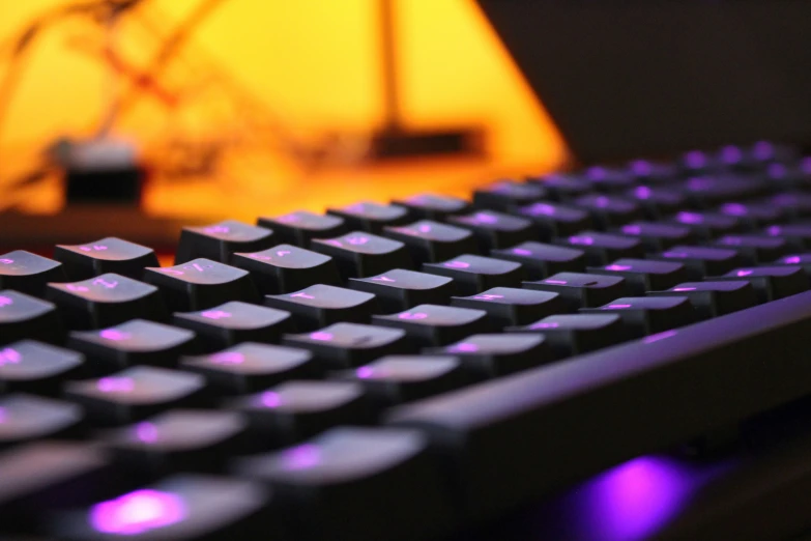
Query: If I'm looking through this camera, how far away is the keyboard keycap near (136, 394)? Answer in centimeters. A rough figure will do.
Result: 17 centimeters.
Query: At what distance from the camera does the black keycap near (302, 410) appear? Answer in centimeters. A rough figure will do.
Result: 16 centimeters.
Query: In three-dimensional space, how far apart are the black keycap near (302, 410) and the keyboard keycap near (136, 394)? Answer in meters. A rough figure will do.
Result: 0.02 meters.
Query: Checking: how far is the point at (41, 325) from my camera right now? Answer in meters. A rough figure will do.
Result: 0.19 meters.
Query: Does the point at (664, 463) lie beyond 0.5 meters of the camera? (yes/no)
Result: No.
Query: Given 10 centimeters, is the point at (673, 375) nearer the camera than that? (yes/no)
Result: No.
